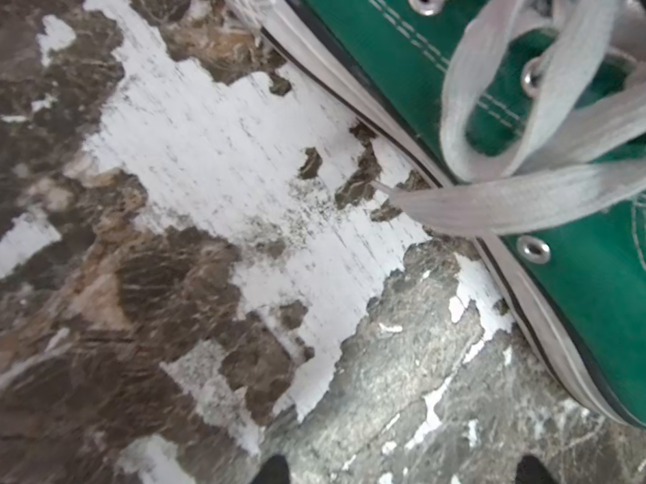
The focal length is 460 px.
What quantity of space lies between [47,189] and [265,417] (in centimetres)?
8.2

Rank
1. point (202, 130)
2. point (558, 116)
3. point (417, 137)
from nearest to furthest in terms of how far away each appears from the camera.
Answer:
point (558, 116)
point (417, 137)
point (202, 130)

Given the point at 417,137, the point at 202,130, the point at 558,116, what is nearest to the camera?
the point at 558,116

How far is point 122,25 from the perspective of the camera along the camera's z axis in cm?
13.1

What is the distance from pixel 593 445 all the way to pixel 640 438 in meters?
0.02

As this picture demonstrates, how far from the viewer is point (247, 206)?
0.14 m

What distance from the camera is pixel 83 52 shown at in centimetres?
13.0

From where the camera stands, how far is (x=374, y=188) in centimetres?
14.5

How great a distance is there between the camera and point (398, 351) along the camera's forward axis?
14.8 cm

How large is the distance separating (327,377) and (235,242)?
4.8 cm

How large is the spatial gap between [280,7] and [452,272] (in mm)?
91

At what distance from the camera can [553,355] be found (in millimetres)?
139

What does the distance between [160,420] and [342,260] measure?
0.211ft

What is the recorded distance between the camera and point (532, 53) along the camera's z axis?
0.336 ft

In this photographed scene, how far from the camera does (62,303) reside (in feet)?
0.43

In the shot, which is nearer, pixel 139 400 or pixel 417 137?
pixel 417 137

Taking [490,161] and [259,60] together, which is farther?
[259,60]

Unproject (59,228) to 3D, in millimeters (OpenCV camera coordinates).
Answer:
(-66, -4, 131)

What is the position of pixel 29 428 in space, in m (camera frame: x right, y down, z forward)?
(-0.072, 0.044, 0.133)

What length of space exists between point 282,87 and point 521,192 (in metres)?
0.08

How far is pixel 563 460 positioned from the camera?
0.16 meters

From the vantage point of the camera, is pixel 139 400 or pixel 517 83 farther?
pixel 139 400

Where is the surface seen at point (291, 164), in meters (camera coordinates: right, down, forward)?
(-0.008, -0.022, 0.140)
